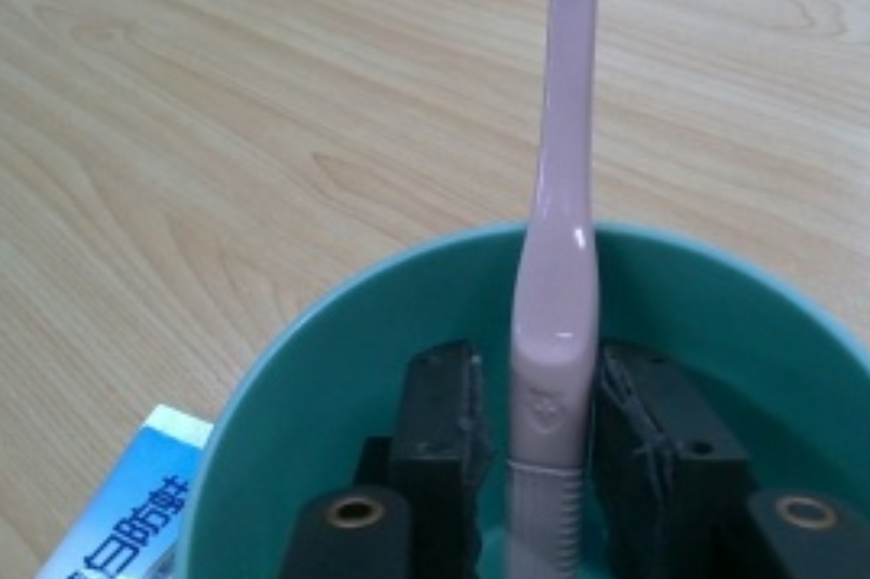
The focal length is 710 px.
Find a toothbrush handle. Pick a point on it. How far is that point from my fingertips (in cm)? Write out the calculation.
Where the fingertips would meet: at (529, 399), depth ≈ 11.2 cm
Toothbrush handle: at (551, 396), depth ≈ 8.7 cm
Forward = object depth − fingertip depth = 8.7 − 11.2 = -2.5 cm
Right of the fingertips ≈ 0.1 cm
Down from the fingertips ≈ -0.2 cm
Straight-line distance = √(forward² + right² + down²) = √((-2.5)² + 0.1² + (-0.2)²) = 2.5 cm
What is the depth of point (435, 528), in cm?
7.3
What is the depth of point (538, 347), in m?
0.086
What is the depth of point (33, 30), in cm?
35.1
